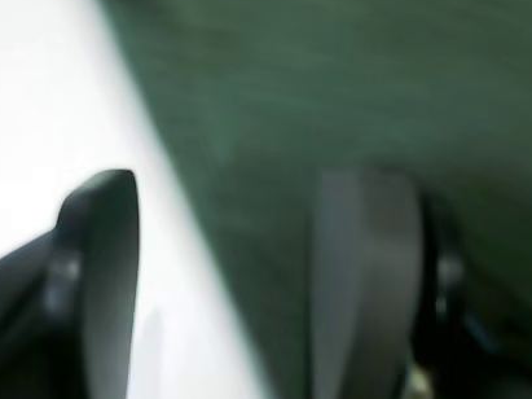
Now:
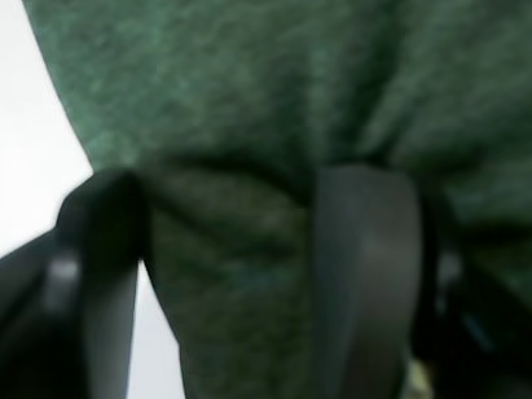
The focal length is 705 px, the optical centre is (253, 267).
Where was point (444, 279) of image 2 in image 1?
on the gripper
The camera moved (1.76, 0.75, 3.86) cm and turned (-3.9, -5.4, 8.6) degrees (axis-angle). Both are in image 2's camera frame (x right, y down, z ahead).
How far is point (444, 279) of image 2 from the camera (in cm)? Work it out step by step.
In image 1: it moves with the camera, so can't triangulate
Depth ~ 8.4 cm
